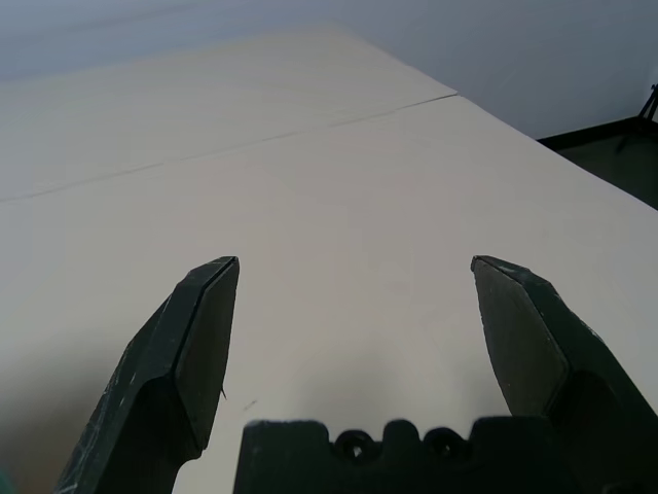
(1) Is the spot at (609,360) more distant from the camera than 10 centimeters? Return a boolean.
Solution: false
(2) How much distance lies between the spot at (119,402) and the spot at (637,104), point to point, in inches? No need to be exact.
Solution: 98 inches
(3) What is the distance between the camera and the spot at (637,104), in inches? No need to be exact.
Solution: 75 inches
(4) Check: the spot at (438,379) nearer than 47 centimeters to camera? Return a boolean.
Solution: true
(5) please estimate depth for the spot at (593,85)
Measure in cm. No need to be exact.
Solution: 179 centimeters
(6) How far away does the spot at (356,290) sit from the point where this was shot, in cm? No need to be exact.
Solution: 26 centimeters
